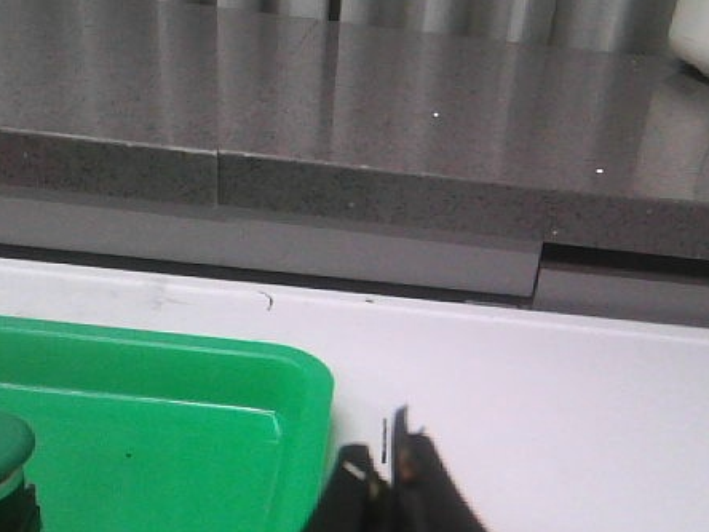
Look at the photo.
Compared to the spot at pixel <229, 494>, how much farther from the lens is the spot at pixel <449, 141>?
about 233 mm
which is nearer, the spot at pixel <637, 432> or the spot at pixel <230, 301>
the spot at pixel <637, 432>
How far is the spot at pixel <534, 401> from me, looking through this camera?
about 458 mm
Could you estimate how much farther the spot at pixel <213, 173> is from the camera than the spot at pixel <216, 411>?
about 103 mm
